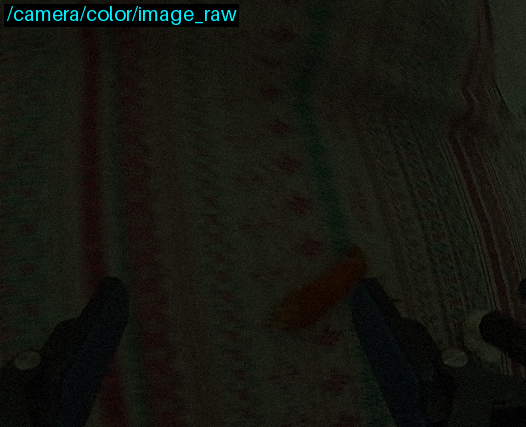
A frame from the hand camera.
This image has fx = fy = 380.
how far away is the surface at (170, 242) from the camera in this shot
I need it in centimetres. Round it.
19
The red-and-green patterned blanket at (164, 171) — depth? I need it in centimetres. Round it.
20
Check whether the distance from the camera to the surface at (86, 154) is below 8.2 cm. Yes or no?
No
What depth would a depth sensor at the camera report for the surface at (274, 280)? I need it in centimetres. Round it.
20
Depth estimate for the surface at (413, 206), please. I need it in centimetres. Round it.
26
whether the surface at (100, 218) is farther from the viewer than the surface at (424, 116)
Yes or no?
No
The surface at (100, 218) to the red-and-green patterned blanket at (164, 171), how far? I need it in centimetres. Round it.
4
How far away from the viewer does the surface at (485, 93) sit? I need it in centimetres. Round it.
29
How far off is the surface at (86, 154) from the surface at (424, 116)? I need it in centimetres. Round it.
26
